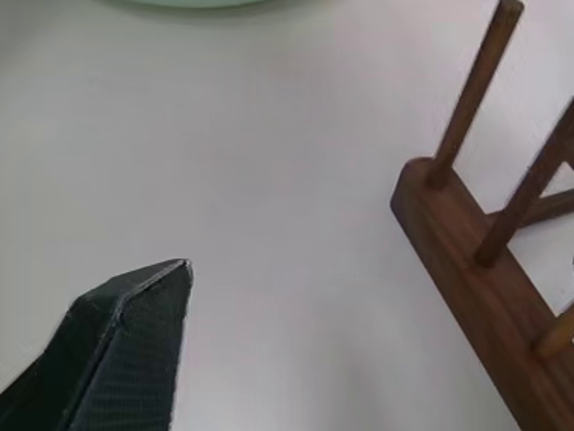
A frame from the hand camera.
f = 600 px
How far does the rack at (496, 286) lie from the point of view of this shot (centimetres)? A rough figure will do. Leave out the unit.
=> 20
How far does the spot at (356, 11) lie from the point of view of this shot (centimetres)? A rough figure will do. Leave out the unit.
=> 31
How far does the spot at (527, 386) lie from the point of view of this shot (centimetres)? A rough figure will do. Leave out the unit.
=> 18
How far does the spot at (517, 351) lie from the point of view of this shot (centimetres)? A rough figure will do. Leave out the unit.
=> 18
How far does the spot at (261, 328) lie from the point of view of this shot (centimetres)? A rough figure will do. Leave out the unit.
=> 20
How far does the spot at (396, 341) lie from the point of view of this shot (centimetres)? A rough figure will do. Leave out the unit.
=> 20
